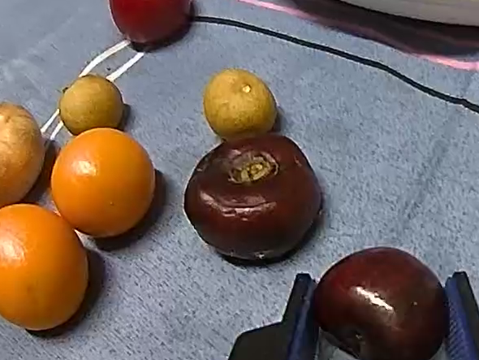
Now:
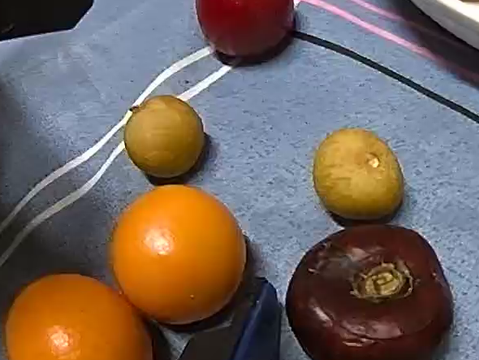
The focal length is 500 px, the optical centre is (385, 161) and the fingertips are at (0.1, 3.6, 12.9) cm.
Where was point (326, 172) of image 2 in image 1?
[211, 103]
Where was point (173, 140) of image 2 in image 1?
[96, 104]
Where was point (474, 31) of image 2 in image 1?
out of view
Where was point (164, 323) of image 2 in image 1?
[93, 235]
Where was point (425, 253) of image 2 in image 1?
[290, 148]
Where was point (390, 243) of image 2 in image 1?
[260, 143]
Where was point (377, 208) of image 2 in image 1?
[252, 124]
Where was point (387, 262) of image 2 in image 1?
[257, 156]
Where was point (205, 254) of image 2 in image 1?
[120, 172]
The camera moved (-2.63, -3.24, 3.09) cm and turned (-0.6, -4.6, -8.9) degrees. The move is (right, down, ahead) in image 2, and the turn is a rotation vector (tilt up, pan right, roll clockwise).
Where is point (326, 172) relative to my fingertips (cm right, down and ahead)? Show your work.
In image 1: (211, 103)
Lens distortion: small
Without the rotation = (211, 103) rotated by (0.6, 4.6, 8.9) degrees = (266, 77)
Parallax in y = 77 - 172 = -95 px
Pixels from centre = 77 - 161 = -84 px
Depth = (focal length * move down - pixels from centre * move ahead) / parallax = (500 * (-3.24) - (-84) * 3.09) / (-95) = (-1620 - (-259.56)) / (-95) = -1360.44 / (-95) = 14.3 cm
Right of the camera = (x - centre x) * depth / focal length = (326 - 385) * 14.3 / 500 = -1.7 cm
Down from the camera = (y - centre y) * depth / focal length = (172 - 161) * 14.3 / 500 = 0.3 cm
Offset = (right, down, depth) - fingertips = (-1.7, 0.3, 14.3) - (0.1, 3.6, 12.9) = (-1.8, -3.3, 1.4) cm
Would the fingertips close on that exact spot? no
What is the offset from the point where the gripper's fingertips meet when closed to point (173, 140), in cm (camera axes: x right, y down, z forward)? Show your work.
In image 1: (96, 104)
Lens distortion: too large to triangulate
Depth: about 14.5 cm
Right of the camera: about -6.6 cm
Down from the camera: about -0.7 cm
Offset = (right, down, depth) - fingertips = (-6.6, -0.7, 14.5) - (0.1, 3.6, 12.9) = (-6.7, -4.3, 1.6) cm
Would the fingertips close on that exact spot? no
